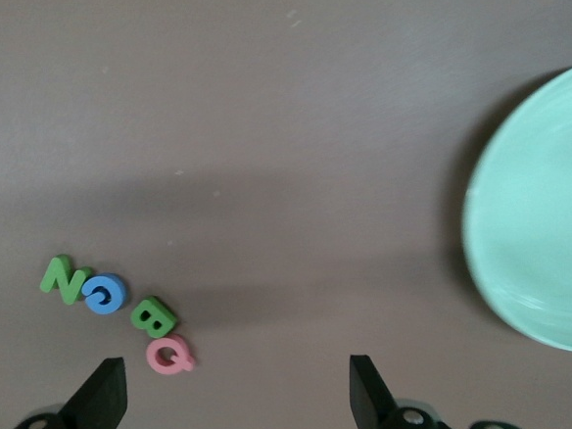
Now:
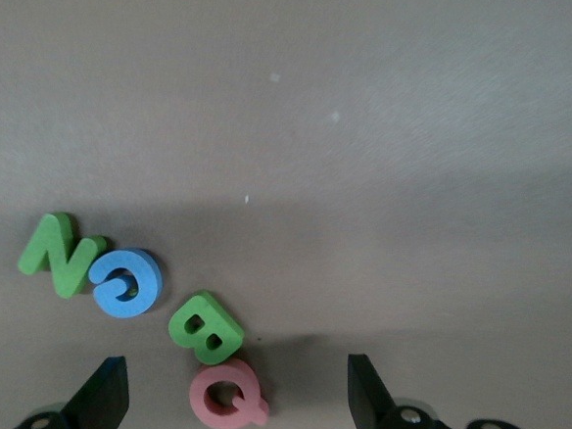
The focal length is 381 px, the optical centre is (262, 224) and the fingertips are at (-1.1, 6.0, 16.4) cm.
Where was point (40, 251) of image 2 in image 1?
[52, 278]
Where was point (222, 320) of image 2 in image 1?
[161, 313]
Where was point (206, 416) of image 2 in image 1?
[157, 367]
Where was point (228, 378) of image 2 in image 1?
[168, 345]
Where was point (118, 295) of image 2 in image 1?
[99, 301]
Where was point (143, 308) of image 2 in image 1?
[115, 308]
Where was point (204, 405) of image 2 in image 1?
[155, 361]
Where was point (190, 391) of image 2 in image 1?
[146, 354]
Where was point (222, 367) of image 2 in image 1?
[163, 339]
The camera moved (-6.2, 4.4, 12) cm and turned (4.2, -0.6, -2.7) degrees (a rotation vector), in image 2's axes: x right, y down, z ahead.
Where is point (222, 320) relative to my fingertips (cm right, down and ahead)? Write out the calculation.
Match in image 1: (161, 313)
Lens distortion: small
Without the rotation = (161, 313) rotated by (-4.2, 0.6, 2.7) degrees = (159, 338)
Disparity in x = 159 − 222 = -63 px
Pixels from centre = 159 − 262 = -103 px
Depth = (focal length × move right − pixels from centre × move ahead) / disparity = (381 × (-6.2) − (-103) × 12) / (-63) = (-2362.2 − (-1236)) / (-63) = -1126.2 / (-63) = 17.9 cm
Right of the camera = (x − centre x) × depth / focal length = (222 − 262) × 17.9 / 381 = -1.9 cm
Down from the camera = (y − centre y) × depth / focal length = (320 − 224) × 17.9 / 381 = 4.5 cm
From the fingertips = (right, down, depth) − fingertips = (-1.9, 4.5, 17.9) − (-1.1, 6.0, 16.4) = (-0.8, -1.5, 1.5) cm
Between the fingers? no
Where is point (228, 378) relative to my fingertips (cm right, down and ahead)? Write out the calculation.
Match in image 1: (168, 345)
Lens distortion: small
Without the rotation = (168, 345) rotated by (-4.2, 0.6, 2.7) degrees = (163, 372)
Disparity in x = 163 − 228 = -65 px
Pixels from centre = 163 − 262 = -99 px
Depth = (focal length × move right − pixels from centre × move ahead) / disparity = (381 × (-6.2) − (-99) × 12) / (-65) = (-2362.2 − (-1188)) / (-65) = -1174.2 / (-65) = 18.1 cm
Right of the camera = (x − centre x) × depth / focal length = (228 − 262) × 18.1 / 381 = -1.6 cm
Down from the camera = (y − centre y) × depth / focal length = (378 − 224) × 18.1 / 381 = 7.3 cm
From the fingertips = (right, down, depth) − fingertips = (-1.6, 7.3, 18.1) − (-1.1, 6.0, 16.4) = (-0.5, 1.3, 1.7) cm
Between the fingers? maybe
